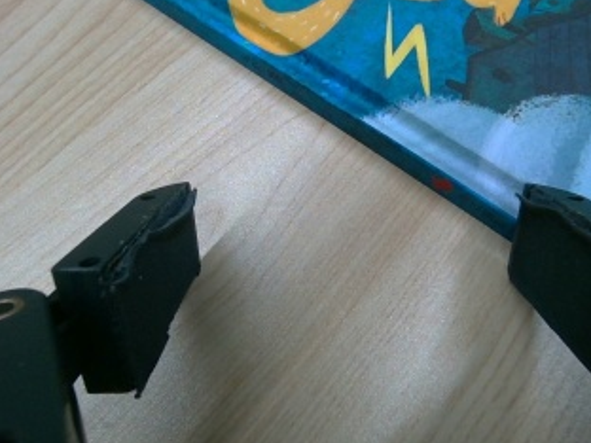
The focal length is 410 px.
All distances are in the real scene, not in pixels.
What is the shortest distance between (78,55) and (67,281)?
0.10 m

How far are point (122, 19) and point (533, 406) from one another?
0.538ft

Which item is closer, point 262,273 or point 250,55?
point 262,273

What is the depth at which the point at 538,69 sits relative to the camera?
0.309ft

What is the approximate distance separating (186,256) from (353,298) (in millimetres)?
40

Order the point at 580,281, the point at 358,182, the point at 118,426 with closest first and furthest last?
1. the point at 580,281
2. the point at 118,426
3. the point at 358,182

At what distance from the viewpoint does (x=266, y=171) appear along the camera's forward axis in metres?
0.11

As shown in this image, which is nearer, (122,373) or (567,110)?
(122,373)

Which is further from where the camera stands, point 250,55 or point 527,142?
point 250,55

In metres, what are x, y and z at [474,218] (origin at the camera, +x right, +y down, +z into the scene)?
(0.047, -0.001, 0.104)

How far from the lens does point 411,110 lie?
0.10 m

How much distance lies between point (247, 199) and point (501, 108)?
6.7 centimetres

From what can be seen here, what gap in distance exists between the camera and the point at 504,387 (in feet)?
0.29

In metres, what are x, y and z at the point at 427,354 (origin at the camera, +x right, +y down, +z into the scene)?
(0.030, 0.031, 0.092)

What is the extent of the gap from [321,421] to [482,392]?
0.04m

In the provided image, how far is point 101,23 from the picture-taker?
141 mm

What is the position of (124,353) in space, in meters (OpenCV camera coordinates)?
(-0.027, 0.021, 0.067)

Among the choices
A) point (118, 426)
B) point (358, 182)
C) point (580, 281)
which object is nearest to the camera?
point (580, 281)

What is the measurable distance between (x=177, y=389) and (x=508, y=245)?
3.41 inches

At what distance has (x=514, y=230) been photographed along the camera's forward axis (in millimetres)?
95

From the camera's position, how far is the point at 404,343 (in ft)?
0.31

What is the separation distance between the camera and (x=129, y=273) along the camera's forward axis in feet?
0.22

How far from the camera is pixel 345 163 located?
0.11 m
